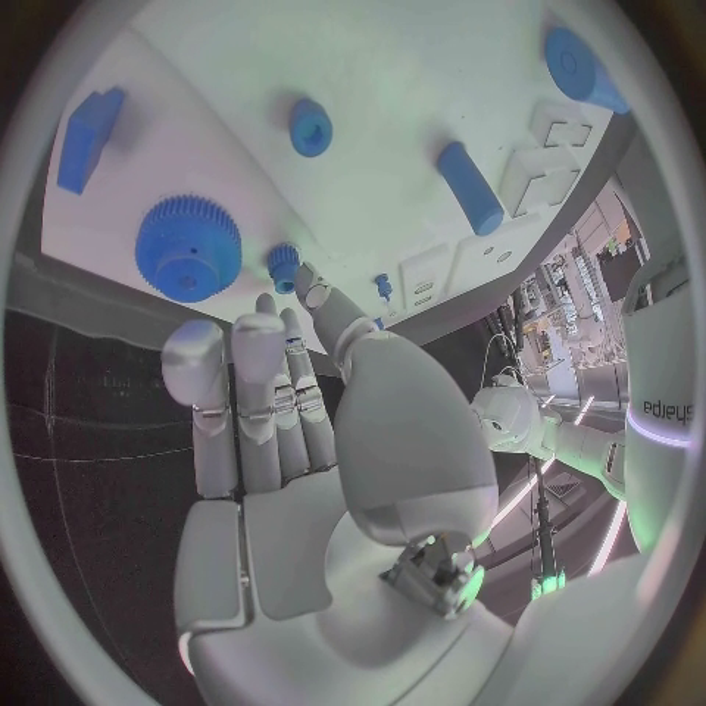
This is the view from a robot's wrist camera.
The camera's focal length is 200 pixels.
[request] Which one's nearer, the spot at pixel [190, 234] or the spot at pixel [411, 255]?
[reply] the spot at pixel [190, 234]
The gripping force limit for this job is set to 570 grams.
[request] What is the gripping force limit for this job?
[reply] The gripping force limit is 570 grams.
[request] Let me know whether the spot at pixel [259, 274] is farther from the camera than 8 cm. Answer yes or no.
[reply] yes
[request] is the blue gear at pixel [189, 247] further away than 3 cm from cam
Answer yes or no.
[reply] yes
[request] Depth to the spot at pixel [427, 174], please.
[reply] about 8.3 cm
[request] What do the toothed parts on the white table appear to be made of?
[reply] Blue plastic
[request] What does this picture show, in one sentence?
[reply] A grey robotic hand reaches toward a white table holding several blue parts, including gears and cylinders, with another robot arm and a cluttered room in the background.
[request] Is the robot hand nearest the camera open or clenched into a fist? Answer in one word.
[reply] Open
